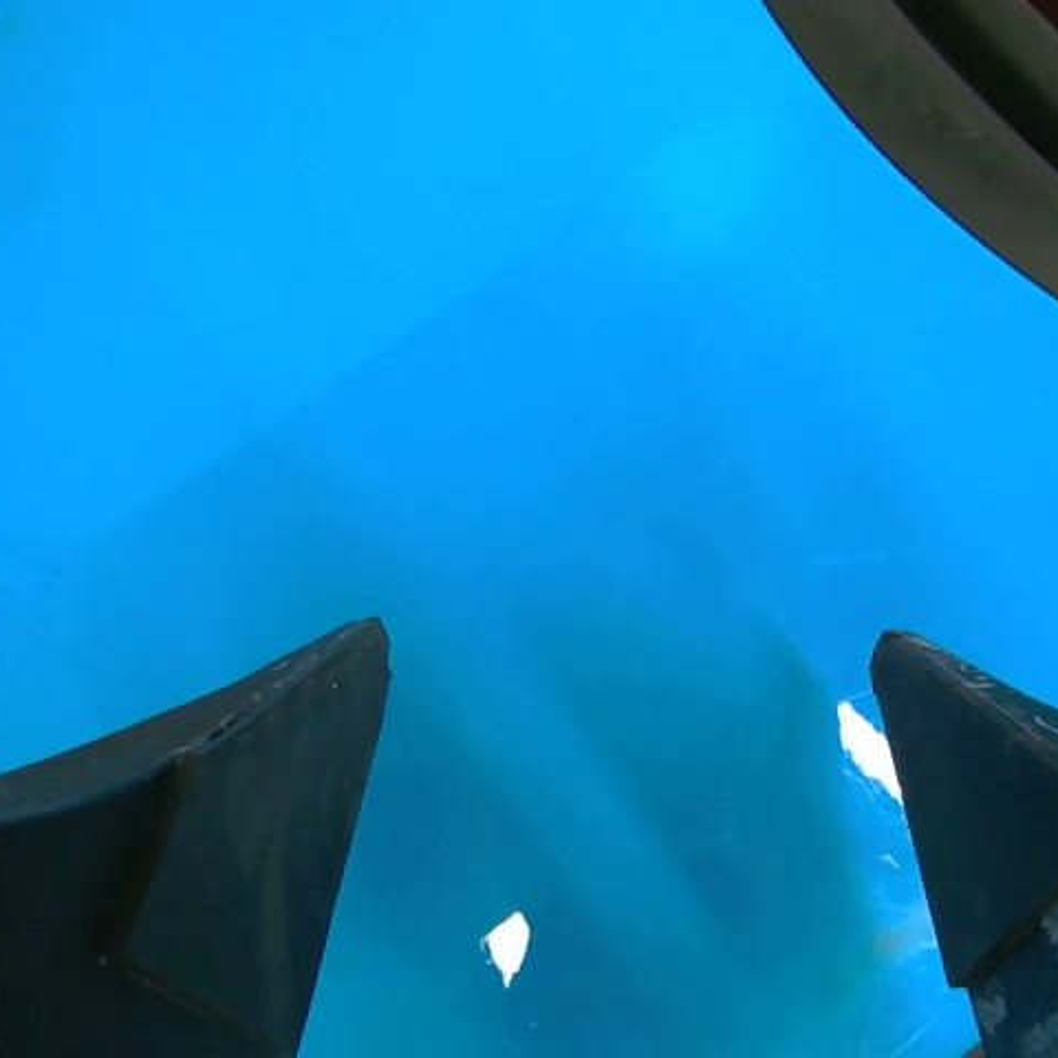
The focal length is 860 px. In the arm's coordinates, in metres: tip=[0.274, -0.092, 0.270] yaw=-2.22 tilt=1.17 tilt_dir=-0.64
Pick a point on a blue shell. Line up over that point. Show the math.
Blue shell: at (600, 331)
Where the gripper would land: (639, 676)
Error right in the picture ≈ -0.011 m
Error up in the picture ≈ 0.081 m
Picture right, in the arm's axes = (cos(yaw), sin(yaw)) = (cos(-2.22), sin(-2.22)) = (-0.605, -0.797)
Picture up, in the arm's axes = (-sin(yaw), cos(yaw)) = (0.797, -0.605)
Move = error right × picture right + error up × picture up = -0.011 × (-0.605, -0.797) + 0.081 × (0.797, -0.605) = (0.071, -0.040) m
New position = tip + move = (0.274, -0.092) + (0.071, -0.040) = (0.345, -0.132) m
Length of the move = √(0.071² + (-0.040)²) = 0.081 m
Lined up before moving (within 0.02 m)? 0.081 ≥ 0.02, so no
